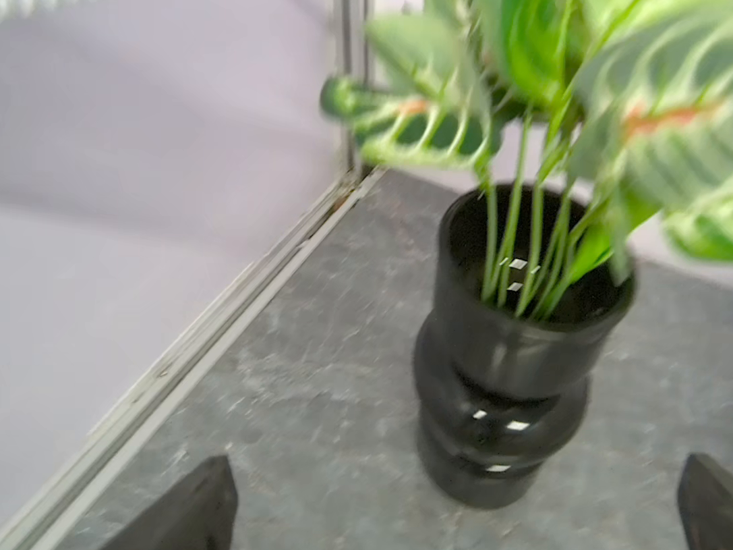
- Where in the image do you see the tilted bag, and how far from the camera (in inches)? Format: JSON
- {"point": null, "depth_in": null}
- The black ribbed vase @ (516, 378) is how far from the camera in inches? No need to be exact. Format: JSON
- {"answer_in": 8}
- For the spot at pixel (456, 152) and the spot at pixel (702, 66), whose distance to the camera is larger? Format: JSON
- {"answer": "spot at pixel (456, 152)"}
